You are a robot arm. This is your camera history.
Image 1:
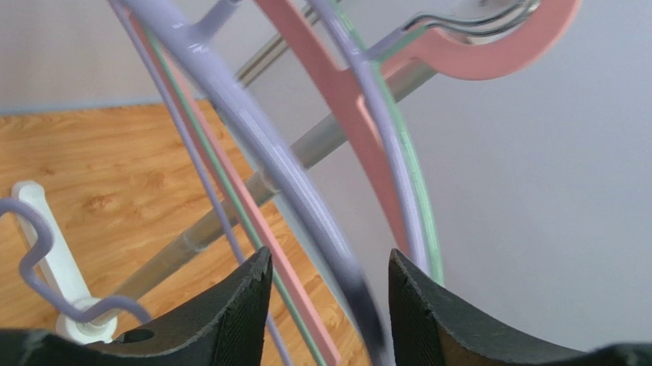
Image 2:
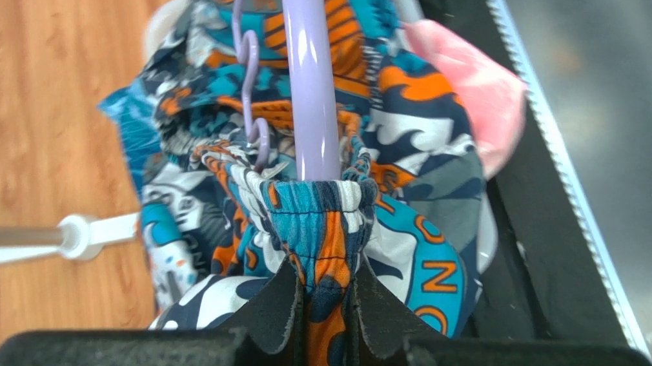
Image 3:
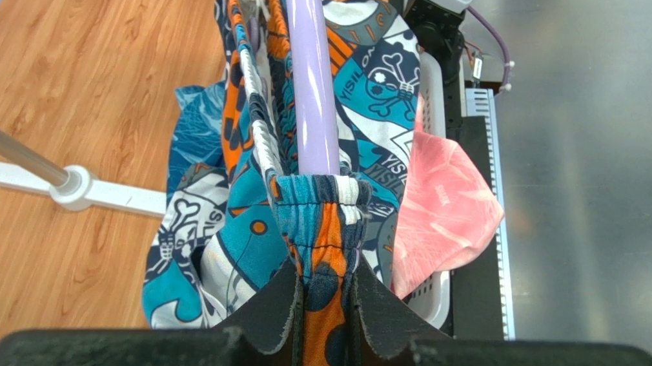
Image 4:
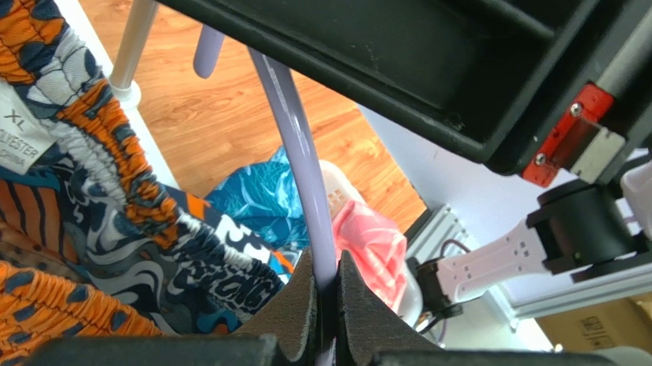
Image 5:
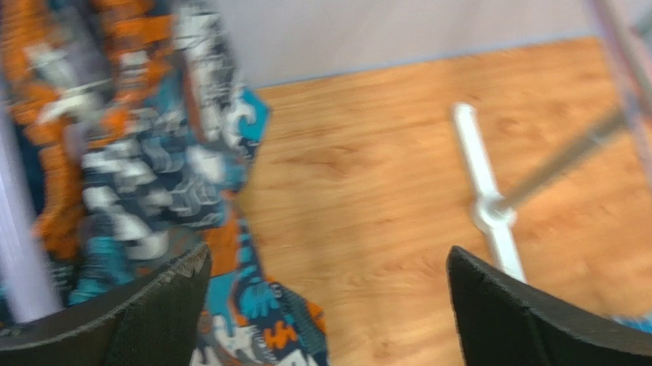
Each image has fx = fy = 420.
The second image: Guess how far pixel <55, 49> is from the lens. 64.7 cm
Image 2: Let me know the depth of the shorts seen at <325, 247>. 10.8 cm
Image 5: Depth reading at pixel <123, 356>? 8.6 cm
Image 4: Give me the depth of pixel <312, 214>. 10.9 cm
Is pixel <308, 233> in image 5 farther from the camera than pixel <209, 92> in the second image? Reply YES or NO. YES
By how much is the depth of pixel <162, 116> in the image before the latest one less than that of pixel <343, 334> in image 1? 26.0 cm
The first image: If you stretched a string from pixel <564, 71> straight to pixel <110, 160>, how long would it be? 73.0 cm
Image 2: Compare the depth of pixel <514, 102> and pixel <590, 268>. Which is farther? pixel <590, 268>
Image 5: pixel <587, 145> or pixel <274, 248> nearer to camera pixel <587, 145>
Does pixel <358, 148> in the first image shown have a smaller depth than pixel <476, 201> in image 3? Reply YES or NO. YES
